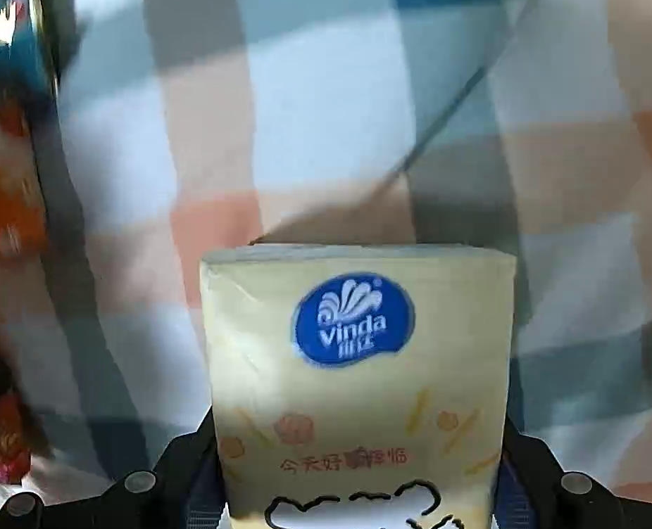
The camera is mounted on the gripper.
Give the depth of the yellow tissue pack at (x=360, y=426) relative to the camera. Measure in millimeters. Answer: About 82 millimeters.
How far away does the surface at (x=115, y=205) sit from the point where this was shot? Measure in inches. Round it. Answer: About 5 inches.
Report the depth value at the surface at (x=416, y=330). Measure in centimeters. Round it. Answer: About 8 centimeters.
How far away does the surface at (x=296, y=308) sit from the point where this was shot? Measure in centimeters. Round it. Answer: About 8 centimeters.
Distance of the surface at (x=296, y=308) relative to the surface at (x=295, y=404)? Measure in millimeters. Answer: About 20 millimeters.
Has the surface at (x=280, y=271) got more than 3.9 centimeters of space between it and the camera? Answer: Yes.
